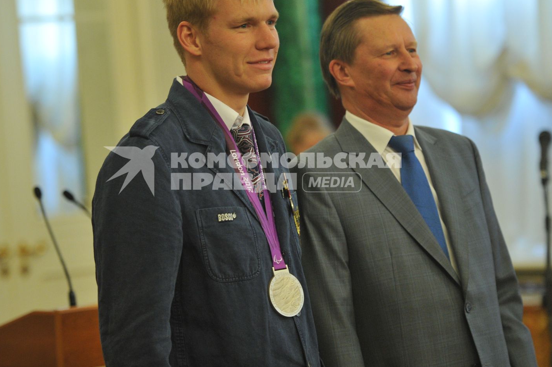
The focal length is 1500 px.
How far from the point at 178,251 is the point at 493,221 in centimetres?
140

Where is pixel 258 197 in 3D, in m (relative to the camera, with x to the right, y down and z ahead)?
(-0.04, 0.03, 3.19)

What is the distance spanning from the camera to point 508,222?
8.11 meters

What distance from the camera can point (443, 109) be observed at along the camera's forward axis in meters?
8.54

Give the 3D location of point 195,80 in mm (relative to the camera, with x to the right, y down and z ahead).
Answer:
(-170, -219, 3174)

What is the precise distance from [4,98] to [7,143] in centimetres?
27

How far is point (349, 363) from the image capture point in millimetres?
3360

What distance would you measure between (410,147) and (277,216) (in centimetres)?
69

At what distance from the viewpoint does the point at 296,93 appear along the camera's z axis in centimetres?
937

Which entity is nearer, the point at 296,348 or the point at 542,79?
the point at 296,348

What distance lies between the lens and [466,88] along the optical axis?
827cm

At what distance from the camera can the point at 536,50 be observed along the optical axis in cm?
779

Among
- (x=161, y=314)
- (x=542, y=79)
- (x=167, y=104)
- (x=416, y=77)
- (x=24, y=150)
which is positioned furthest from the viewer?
(x=24, y=150)

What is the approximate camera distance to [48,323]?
4.24 m

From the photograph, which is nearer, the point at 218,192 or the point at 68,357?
the point at 218,192

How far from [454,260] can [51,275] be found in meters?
5.76

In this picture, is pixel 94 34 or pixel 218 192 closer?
pixel 218 192

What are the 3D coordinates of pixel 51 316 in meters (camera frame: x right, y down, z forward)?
(-0.63, 0.37, 4.21)

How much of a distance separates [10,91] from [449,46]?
2.67 m

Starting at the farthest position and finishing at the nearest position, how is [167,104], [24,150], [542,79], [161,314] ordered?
[24,150] → [542,79] → [167,104] → [161,314]

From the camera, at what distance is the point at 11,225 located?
8978 mm

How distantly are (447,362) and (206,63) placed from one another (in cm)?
92

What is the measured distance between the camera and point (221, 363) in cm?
278
